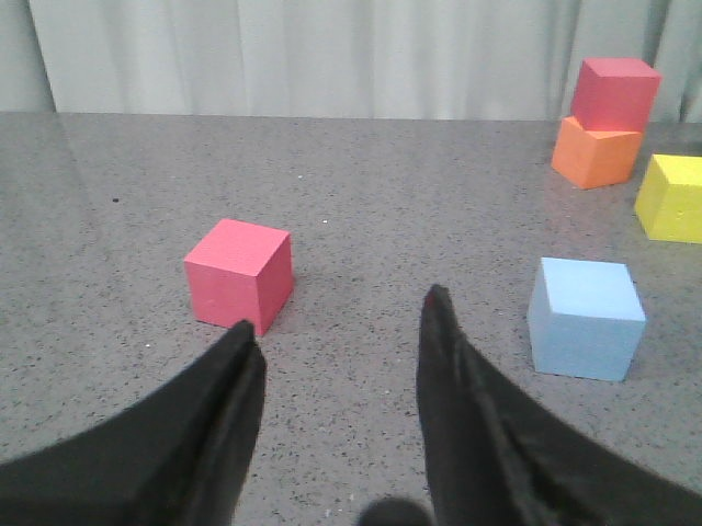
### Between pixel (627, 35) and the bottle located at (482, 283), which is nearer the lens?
Not found.

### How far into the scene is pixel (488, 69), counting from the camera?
Around 72.5 cm.

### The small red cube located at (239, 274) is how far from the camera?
Around 38.7 cm.

